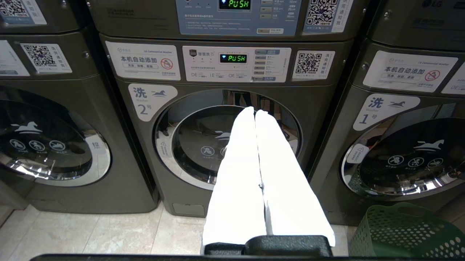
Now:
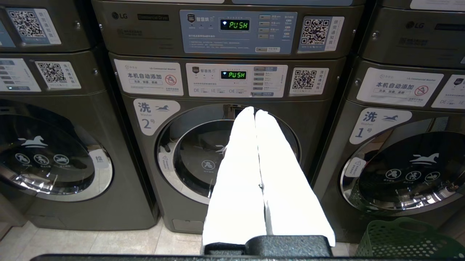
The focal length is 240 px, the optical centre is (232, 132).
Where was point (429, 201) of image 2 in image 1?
[429, 186]
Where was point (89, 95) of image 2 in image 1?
[82, 79]
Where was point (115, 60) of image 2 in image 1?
[107, 42]
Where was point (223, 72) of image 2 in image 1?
[222, 56]
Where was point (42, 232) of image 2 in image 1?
[44, 215]
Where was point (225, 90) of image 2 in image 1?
[224, 74]
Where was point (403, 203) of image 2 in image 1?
[403, 188]
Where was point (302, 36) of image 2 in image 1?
[307, 16]
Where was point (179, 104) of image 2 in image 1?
[176, 89]
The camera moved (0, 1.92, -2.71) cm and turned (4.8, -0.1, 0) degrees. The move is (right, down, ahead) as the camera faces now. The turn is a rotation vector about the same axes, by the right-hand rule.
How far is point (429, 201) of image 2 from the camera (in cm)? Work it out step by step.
Match in image 1: (429, 186)
Lens distortion: small
With the camera's turn undone = (429, 186) rotated by (-4.8, 0.1, 0) degrees = (434, 208)
Shift in y = 208 - 201 = 7 px, too small to triangulate
Estimated depth ≈ 94.6 cm
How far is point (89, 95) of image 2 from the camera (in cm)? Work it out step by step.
Match in image 1: (82, 79)
Lens distortion: small
With the camera's turn undone = (82, 79) rotated by (-4.8, 0.1, 0) degrees = (85, 100)
Shift in y = 100 - 95 = 5 px, too small to triangulate
Estimated depth ≈ 74.6 cm
